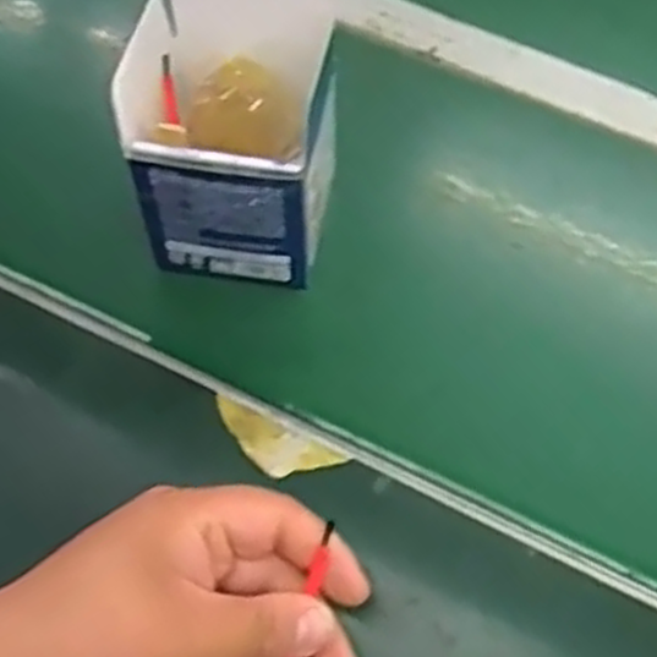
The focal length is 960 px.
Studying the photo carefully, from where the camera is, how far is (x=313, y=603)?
384 millimetres

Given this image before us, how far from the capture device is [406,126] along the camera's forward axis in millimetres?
638

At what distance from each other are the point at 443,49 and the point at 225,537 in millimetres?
353

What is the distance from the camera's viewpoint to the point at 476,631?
43.0 cm

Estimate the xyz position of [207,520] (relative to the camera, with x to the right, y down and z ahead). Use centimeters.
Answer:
(-4.4, 7.0, 38.2)

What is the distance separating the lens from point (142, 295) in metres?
0.92

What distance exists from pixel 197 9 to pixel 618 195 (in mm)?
303

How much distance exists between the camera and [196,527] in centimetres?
37.8

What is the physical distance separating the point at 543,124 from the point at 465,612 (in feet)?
1.02

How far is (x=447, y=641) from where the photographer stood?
429 millimetres

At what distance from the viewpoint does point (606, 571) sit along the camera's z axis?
0.43 meters

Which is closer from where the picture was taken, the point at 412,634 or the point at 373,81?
the point at 412,634

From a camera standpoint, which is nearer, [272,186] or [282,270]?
[272,186]

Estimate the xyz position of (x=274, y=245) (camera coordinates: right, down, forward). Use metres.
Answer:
(-0.026, -0.042, 0.484)

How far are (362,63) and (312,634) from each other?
33.8 centimetres

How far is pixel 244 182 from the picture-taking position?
17.45 inches

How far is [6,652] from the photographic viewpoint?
348mm

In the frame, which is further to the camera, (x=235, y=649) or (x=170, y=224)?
(x=170, y=224)

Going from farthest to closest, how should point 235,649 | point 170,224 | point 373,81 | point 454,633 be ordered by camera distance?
1. point 373,81
2. point 170,224
3. point 454,633
4. point 235,649

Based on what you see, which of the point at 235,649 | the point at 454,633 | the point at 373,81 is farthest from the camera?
the point at 373,81

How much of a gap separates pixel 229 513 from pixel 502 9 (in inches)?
31.81

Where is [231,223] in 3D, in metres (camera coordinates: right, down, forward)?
(-0.046, -0.052, 0.473)

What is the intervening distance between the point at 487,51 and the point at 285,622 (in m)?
0.39
